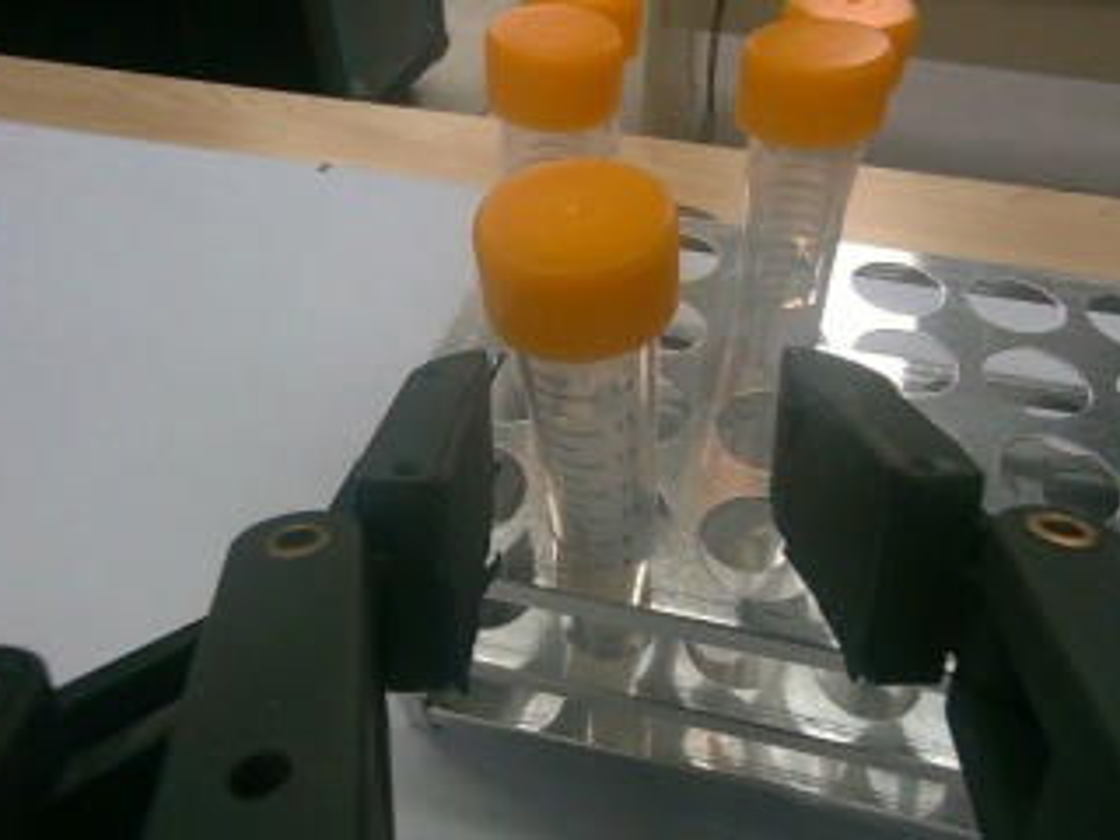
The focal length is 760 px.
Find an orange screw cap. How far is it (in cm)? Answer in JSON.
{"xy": [813, 61], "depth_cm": 10.4}
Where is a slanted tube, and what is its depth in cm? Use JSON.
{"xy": [579, 218], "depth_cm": 7.5}
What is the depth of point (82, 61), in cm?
122.4
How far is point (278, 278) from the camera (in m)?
0.279
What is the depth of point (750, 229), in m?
0.125
